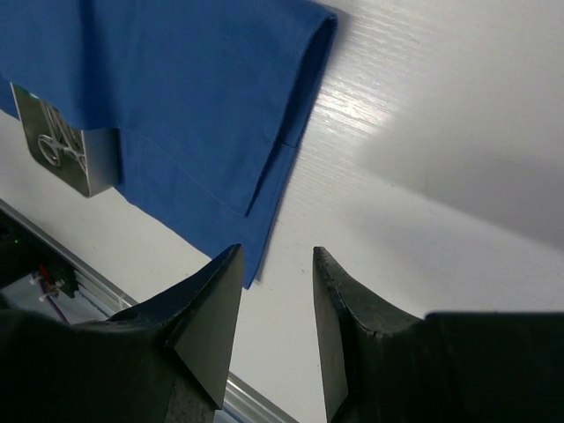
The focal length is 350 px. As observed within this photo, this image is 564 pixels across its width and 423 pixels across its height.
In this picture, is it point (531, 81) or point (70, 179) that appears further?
point (70, 179)

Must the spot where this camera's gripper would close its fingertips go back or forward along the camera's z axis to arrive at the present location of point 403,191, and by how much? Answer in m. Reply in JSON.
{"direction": "forward", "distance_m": 0.030}

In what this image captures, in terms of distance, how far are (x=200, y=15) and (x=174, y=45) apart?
0.030 metres

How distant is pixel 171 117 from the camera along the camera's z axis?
0.239 meters

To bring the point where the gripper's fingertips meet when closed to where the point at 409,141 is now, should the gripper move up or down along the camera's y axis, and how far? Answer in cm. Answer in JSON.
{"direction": "up", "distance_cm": 5.1}

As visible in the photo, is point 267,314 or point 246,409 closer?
point 267,314

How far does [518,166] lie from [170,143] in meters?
0.215

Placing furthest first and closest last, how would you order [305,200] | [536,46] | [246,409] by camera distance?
[246,409] > [305,200] > [536,46]

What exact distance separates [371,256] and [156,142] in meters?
0.177

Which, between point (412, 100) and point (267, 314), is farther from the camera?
point (267, 314)

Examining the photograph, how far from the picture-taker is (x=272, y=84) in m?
0.185

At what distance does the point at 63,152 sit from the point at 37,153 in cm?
4.8

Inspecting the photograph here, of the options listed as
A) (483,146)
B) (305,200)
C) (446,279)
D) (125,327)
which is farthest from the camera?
(305,200)

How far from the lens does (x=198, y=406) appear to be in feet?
0.268

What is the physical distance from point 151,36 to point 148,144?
80 millimetres

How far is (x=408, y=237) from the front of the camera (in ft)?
0.624

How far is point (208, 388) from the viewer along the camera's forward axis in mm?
90

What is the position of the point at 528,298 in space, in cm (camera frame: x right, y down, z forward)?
(11.9, 4.4, 17.1)

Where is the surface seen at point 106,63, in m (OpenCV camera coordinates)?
(-0.124, -0.100, 0.233)

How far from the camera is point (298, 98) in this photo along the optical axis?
0.605 feet

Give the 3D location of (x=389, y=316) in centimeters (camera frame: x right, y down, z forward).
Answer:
(2.2, 2.3, 7.4)

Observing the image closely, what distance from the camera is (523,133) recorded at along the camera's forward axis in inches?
5.56

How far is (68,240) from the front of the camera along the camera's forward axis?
448mm

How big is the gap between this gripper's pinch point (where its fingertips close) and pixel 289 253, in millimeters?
95

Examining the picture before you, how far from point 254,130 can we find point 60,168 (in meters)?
0.210

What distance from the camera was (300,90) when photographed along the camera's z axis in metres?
0.182

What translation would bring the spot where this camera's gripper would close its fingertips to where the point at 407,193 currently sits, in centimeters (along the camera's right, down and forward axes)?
(6.7, -2.7, 3.0)
